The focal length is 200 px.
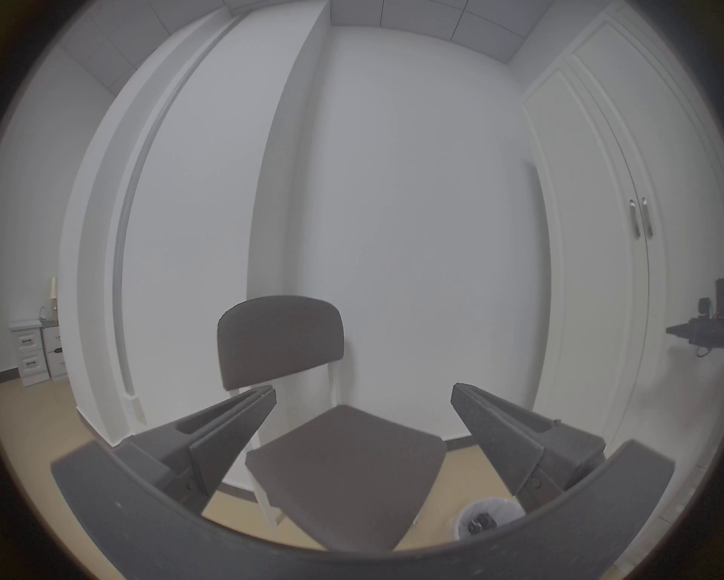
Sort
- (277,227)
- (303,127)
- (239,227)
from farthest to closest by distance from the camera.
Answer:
(303,127), (277,227), (239,227)

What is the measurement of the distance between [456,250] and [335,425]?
2.516 ft

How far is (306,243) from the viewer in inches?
28.16

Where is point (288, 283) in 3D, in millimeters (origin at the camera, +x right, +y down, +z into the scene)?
(-281, -26, 712)

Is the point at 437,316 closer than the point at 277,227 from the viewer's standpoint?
No

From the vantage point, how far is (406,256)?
739mm

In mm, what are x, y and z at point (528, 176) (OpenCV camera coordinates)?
(921, -627, 776)

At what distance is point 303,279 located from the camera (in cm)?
71.6

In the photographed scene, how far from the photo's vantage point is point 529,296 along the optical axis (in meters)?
0.78

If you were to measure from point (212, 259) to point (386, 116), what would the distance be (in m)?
0.95

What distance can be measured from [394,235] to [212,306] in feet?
2.14

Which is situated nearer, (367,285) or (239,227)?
(239,227)

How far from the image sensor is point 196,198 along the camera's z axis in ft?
1.38

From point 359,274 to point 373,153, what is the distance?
0.53m

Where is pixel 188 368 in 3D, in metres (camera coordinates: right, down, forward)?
(-0.512, 0.231, 0.430)

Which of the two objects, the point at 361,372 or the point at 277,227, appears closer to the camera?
the point at 277,227

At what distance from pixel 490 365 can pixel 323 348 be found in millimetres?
762

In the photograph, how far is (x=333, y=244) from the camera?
72.2cm

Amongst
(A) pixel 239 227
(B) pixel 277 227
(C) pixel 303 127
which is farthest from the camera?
(C) pixel 303 127

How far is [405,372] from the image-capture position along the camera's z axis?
741mm

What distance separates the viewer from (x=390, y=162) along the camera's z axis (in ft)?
2.40

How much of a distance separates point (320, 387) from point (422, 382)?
0.42 meters

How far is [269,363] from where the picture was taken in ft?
1.32
